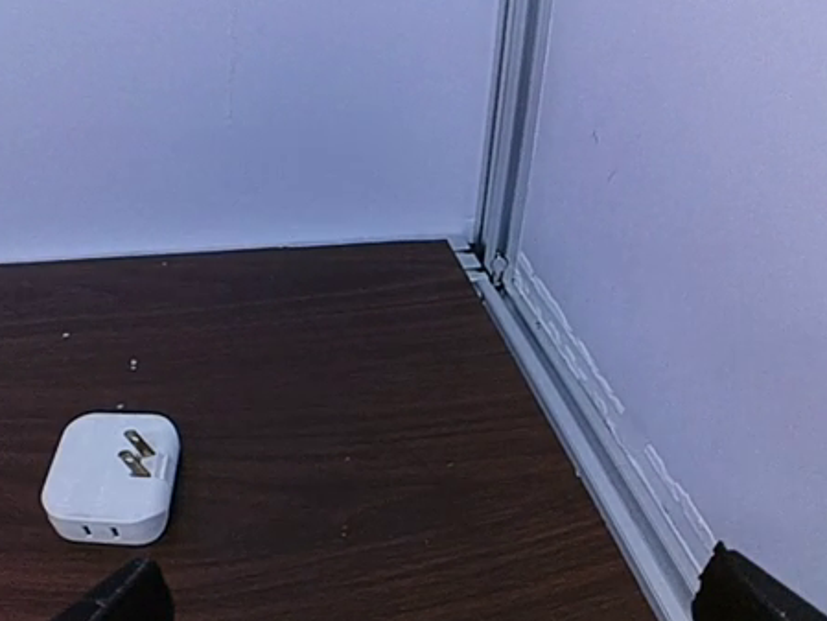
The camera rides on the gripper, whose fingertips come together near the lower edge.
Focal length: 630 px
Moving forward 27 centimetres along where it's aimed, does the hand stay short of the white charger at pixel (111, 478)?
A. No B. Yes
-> A
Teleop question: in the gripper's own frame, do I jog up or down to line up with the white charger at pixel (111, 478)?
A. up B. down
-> B
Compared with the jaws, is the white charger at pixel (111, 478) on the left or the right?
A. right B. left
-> B
